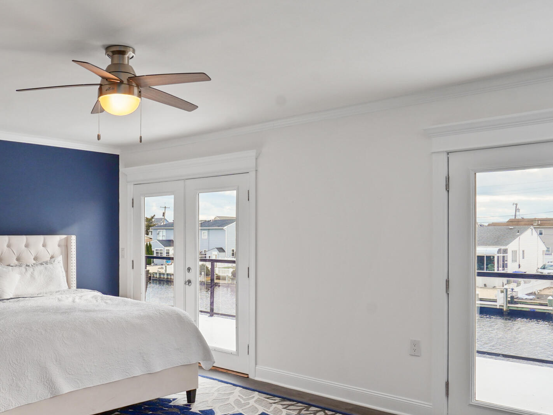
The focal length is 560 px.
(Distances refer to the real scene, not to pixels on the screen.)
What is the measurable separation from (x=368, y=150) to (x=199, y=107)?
4.59ft

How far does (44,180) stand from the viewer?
5886 millimetres

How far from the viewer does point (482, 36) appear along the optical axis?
11.3ft

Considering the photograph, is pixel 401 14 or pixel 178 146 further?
pixel 178 146

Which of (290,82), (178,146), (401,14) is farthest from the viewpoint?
(178,146)

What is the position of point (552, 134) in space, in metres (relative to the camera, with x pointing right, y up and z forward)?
(1.66, 0.43, 4.03)

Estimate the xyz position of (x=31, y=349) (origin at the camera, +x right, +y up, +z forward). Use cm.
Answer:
(-154, -89, 326)

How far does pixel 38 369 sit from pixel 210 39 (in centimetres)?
223

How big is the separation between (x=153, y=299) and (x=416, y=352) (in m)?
3.06

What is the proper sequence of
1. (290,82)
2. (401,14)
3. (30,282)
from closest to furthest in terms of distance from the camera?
(401,14) → (290,82) → (30,282)

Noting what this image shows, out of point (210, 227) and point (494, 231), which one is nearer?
point (494, 231)

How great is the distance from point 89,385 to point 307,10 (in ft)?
8.60

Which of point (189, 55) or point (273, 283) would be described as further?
point (273, 283)

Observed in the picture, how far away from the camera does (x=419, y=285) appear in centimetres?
446

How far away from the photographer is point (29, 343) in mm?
3279

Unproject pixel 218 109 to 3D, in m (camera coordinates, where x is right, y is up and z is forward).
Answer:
(-0.51, 0.81, 4.81)

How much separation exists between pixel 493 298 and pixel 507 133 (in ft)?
3.60

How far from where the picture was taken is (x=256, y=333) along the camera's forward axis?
17.6 feet

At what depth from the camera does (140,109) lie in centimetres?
475

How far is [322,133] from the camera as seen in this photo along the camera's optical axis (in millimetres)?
5045

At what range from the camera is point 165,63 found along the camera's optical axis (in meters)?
3.54

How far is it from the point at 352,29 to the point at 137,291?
4236mm

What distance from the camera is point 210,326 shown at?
5.73 metres
